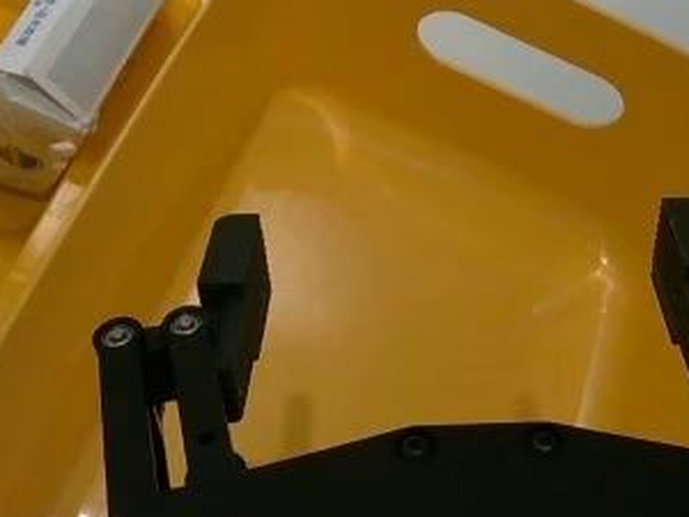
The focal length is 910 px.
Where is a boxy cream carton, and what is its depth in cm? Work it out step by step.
Position in the image: (51, 72)
Edge pixels: (10, 30), (110, 86)
Size in pixels = sqrt((110 - 10)^2 + (86 - 30)^2) = 115 px
Actual size ≈ 3.1 cm
Depth = focal length * actual size / size in pixels = 910 * 3.1 / 115 = 24.5 cm
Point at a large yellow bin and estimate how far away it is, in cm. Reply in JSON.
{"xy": [460, 233], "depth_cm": 37.6}
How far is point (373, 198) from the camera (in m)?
0.371
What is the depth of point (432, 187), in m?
0.380
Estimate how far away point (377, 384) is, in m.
0.342
